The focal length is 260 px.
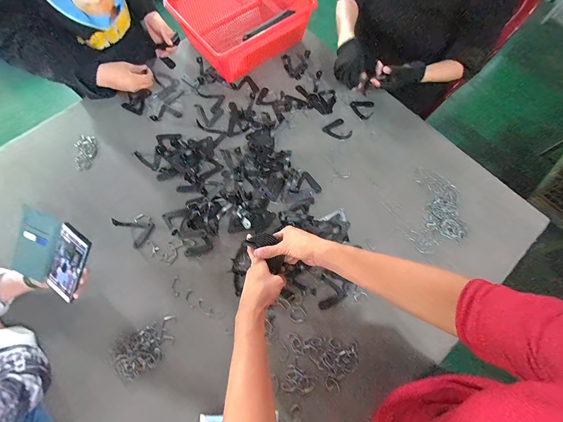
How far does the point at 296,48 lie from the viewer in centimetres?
90.3

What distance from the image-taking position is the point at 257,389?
30.1cm

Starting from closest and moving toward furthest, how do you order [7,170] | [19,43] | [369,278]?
1. [369,278]
2. [19,43]
3. [7,170]

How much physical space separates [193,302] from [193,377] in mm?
163

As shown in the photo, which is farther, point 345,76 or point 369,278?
point 345,76

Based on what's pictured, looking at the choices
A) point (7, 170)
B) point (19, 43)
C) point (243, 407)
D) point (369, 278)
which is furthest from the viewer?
point (7, 170)

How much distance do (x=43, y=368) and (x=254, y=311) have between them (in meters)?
0.558

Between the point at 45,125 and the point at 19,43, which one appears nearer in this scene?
the point at 19,43

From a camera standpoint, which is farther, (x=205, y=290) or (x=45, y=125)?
(x=45, y=125)

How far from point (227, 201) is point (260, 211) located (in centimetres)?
9.3

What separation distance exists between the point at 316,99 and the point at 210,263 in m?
0.587

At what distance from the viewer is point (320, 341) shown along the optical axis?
604mm

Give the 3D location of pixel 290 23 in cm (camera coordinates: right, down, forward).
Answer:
(3.2, -62.7, 85.9)

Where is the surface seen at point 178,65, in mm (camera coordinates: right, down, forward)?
(-342, -484, 856)

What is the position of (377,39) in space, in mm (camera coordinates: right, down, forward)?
(344, -615, 917)

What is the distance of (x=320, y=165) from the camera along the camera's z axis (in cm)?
76.2

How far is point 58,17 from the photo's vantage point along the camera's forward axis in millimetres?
626

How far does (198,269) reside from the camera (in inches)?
25.61

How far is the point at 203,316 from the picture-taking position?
0.618 metres

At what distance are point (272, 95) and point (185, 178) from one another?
38.8 cm

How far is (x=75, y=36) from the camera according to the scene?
26.07 inches

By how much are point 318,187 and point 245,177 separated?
0.689ft

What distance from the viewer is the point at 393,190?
2.433 feet
